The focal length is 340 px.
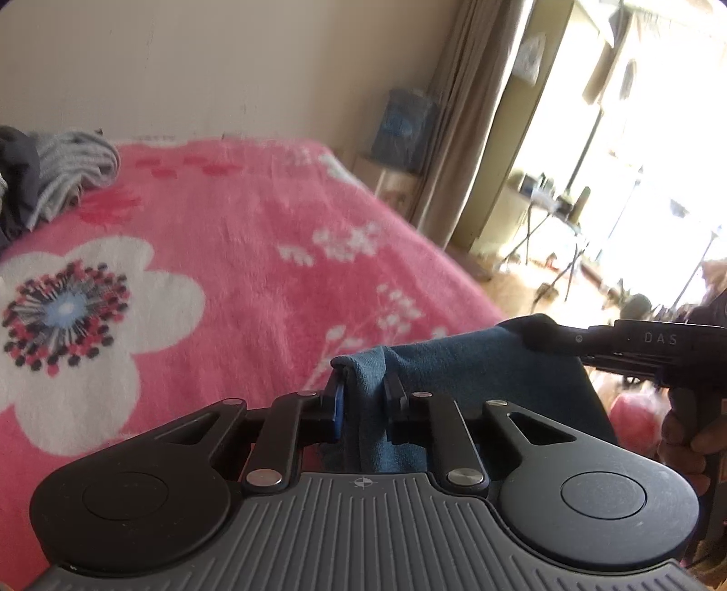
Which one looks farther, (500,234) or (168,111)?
(500,234)

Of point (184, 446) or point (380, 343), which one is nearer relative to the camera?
point (184, 446)

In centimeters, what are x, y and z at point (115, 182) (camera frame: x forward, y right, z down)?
(39.2, -37.6, -17.9)

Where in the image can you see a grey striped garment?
[73,167]

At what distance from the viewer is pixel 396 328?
31.4 cm

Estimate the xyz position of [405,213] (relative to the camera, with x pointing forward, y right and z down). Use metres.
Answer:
(1.648, 0.200, -0.434)

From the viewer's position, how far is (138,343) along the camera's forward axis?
0.214 m

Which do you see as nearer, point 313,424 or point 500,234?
point 313,424

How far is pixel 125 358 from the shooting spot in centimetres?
20.0

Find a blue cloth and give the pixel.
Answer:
[454,363]

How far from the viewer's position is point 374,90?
1.388 meters

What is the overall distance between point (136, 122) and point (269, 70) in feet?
1.941

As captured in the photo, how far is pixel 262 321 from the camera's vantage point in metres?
0.274

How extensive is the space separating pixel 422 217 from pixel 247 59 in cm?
106.8

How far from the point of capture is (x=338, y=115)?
1410 mm

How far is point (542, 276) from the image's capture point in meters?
1.978

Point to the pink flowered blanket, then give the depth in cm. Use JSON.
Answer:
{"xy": [250, 218], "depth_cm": 40.8}

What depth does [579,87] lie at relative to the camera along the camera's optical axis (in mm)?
1381

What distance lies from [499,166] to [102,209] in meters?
1.724

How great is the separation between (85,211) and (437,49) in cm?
169.3
